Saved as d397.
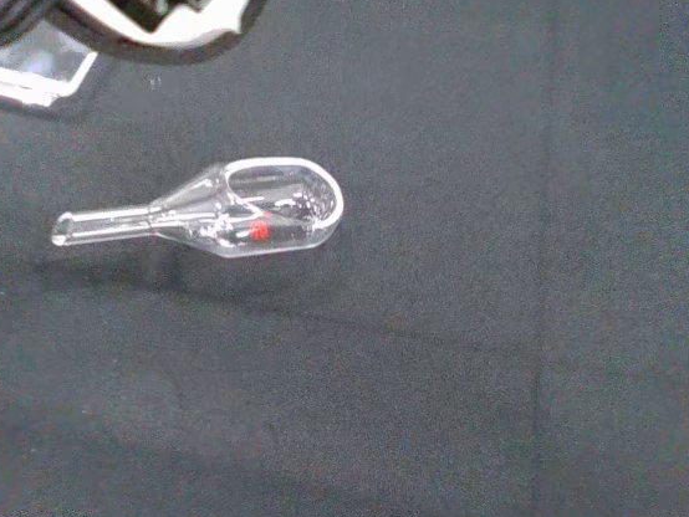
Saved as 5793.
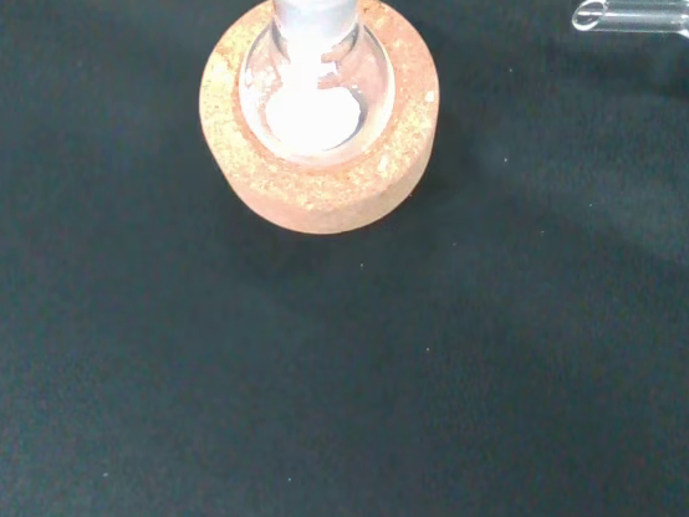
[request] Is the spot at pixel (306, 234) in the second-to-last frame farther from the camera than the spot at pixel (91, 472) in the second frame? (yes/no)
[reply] yes
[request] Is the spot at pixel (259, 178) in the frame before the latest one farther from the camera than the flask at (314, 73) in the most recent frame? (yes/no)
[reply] yes
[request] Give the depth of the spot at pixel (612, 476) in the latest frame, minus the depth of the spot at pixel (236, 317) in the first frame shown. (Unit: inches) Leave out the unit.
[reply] -1.6
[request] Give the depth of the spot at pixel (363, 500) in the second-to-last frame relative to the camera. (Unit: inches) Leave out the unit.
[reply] 10.0
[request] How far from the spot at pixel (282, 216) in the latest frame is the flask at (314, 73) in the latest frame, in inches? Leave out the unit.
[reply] 2.1
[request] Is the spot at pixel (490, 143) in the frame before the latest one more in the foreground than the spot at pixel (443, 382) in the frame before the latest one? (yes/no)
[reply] no
